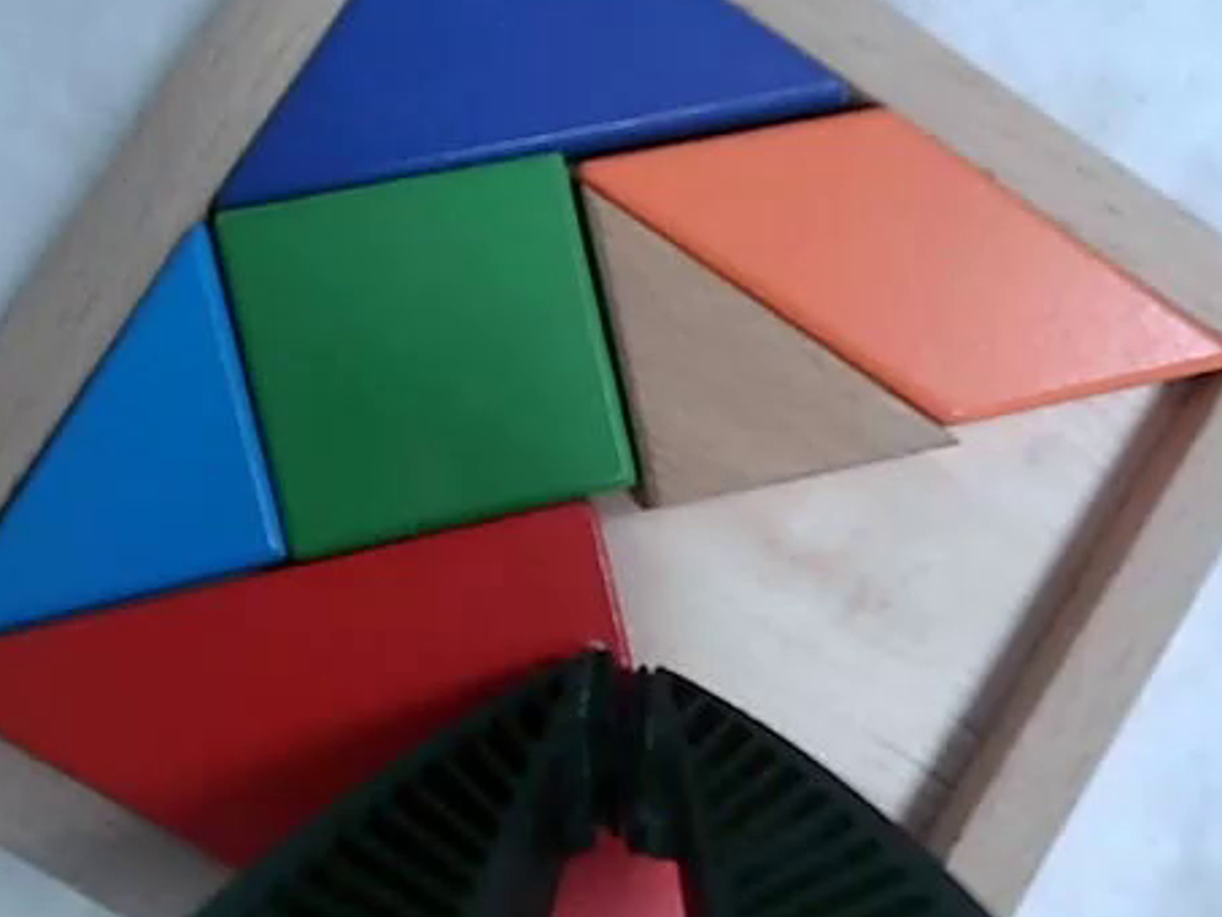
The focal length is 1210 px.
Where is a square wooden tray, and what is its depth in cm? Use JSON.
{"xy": [953, 616], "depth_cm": 14.9}
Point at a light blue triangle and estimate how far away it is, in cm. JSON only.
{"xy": [144, 500], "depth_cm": 13.1}
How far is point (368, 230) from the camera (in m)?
0.133
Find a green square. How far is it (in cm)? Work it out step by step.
Position in the image: (422, 327)
Edges: (254, 388), (596, 310)
Size in pixels = sqrt((596 - 254)**2 + (388 - 310)**2) = 351 px
Physical size ~ 3.8 cm
Depth = focal length * physical size / size in pixels = 1210 * 3.8 / 351 = 13.1 cm
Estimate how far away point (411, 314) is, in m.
0.134
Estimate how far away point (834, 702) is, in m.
0.147
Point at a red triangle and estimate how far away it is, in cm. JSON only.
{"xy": [222, 705], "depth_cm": 13.2}
